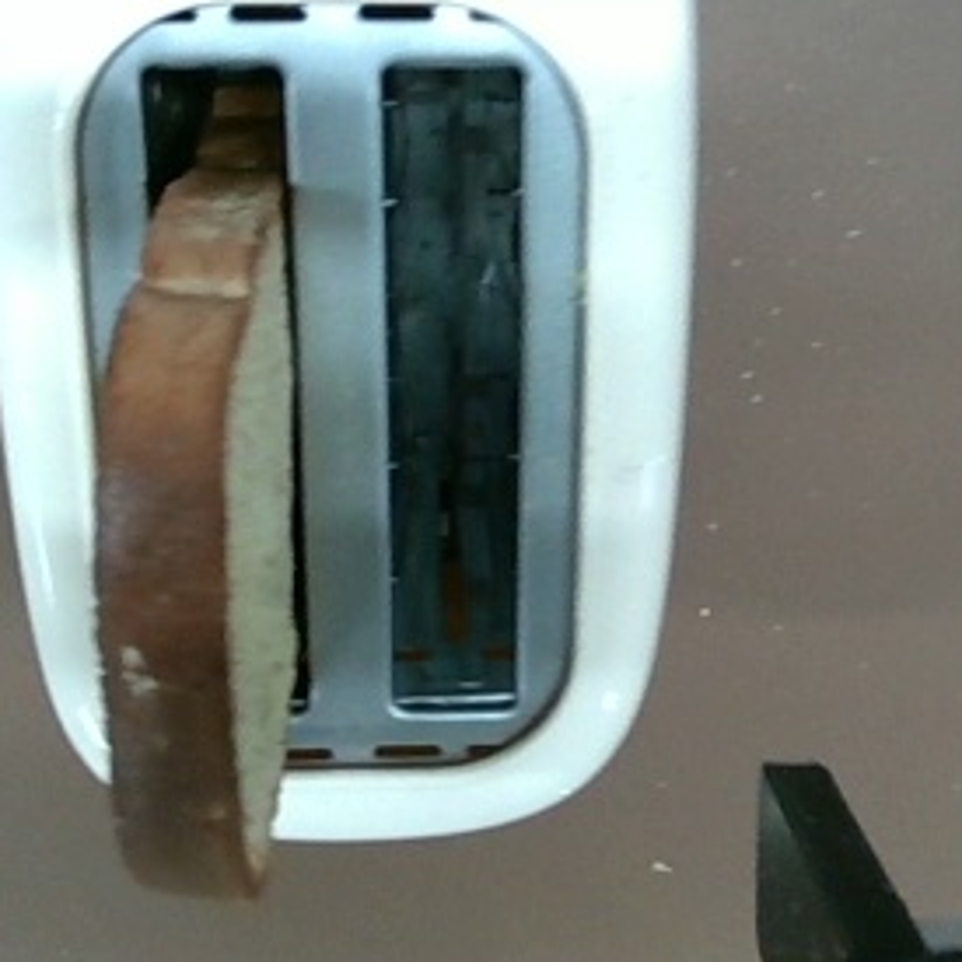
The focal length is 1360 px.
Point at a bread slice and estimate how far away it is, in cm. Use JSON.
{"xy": [194, 418], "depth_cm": 18.1}
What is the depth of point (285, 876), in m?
0.467
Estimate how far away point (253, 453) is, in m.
0.206
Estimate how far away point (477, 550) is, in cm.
26.6
